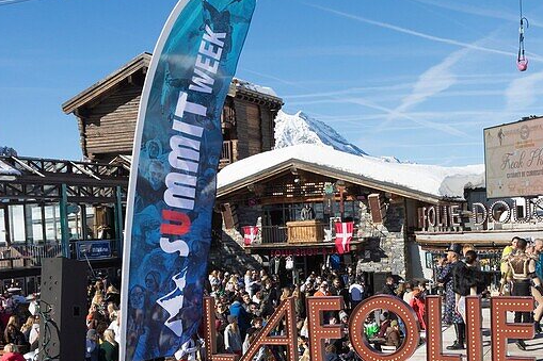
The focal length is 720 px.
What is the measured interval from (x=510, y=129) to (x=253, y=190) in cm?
984

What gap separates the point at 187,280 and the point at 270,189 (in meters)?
18.4

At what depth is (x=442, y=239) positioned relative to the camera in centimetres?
2339

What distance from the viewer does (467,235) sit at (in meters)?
22.5

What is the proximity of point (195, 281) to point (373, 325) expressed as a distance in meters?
5.28

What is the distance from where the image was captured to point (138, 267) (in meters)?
8.85

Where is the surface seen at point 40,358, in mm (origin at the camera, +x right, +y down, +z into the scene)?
(-2441, 1902, 7824)

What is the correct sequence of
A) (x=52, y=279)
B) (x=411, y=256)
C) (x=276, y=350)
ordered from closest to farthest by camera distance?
(x=52, y=279) → (x=276, y=350) → (x=411, y=256)

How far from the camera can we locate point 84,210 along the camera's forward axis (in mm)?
30732

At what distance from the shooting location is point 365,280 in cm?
2246

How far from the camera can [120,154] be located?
3477 centimetres

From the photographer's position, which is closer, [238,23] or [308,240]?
[238,23]

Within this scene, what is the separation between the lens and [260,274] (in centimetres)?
2450

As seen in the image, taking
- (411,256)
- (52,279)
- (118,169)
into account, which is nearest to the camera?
(52,279)

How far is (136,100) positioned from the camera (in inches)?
1350

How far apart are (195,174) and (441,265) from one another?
197 inches

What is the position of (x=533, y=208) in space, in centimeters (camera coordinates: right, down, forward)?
(910, 93, 2425)

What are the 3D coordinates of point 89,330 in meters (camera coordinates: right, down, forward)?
(-3.38, 2.83, 13.71)

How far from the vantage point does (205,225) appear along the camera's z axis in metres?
9.68

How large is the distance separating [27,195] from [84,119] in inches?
450

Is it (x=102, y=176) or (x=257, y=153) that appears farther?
(x=257, y=153)

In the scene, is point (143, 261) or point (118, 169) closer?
point (143, 261)

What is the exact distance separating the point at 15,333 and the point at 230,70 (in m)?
7.05
